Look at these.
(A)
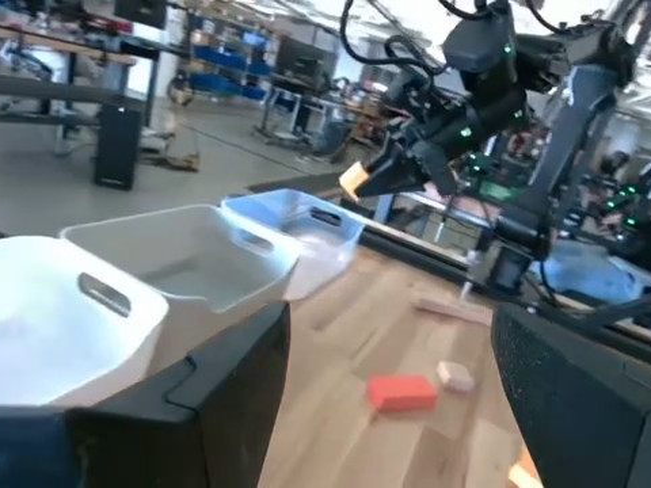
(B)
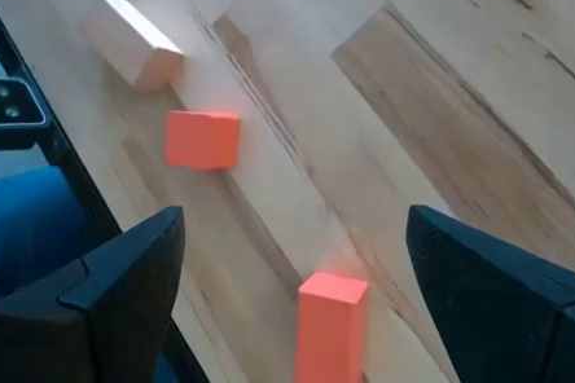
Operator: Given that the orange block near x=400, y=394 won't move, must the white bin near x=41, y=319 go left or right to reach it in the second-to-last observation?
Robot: right
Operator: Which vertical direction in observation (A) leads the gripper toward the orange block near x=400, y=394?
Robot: down
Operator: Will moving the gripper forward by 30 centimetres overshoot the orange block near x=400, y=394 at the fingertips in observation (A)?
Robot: yes
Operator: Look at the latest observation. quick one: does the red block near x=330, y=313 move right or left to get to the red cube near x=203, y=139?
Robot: left
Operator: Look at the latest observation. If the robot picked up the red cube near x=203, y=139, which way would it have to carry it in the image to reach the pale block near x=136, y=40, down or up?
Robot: up
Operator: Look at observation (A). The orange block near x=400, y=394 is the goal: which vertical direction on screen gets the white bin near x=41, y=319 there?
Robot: down
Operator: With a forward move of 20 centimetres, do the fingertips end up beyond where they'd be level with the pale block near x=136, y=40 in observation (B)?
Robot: yes
